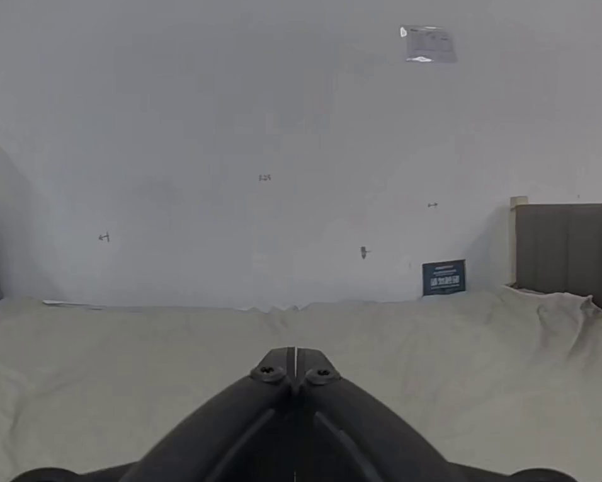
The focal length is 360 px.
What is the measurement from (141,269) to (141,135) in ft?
1.658

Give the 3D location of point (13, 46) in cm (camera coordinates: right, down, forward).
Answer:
(-138.9, -88.2, 116.5)

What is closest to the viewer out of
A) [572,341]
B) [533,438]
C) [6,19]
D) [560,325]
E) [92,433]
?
[533,438]

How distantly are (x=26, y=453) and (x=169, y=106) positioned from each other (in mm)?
1186

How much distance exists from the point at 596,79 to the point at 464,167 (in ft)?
3.093

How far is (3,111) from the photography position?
119.7 cm

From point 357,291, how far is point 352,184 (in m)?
0.383

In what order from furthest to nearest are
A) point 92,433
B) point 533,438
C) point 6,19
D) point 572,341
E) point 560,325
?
point 6,19
point 560,325
point 572,341
point 92,433
point 533,438

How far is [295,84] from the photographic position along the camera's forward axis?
1213 mm

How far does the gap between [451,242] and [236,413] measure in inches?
52.34

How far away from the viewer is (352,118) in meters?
1.229

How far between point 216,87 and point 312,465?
4.334ft

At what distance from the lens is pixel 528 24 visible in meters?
1.201

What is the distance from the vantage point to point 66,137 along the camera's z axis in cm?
121.8

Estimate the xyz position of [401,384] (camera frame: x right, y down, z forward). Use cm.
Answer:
(18.5, 26.9, 62.2)

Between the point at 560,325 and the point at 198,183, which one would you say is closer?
the point at 560,325

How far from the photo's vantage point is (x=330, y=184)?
1.249m

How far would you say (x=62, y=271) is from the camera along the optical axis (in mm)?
1266

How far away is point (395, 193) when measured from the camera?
49.47 inches

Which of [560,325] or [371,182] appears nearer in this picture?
[560,325]

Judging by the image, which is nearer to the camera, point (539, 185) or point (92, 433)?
point (92, 433)

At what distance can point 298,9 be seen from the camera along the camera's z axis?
1183 mm

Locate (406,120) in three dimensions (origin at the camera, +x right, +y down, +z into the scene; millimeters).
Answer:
(394, -439, 1234)
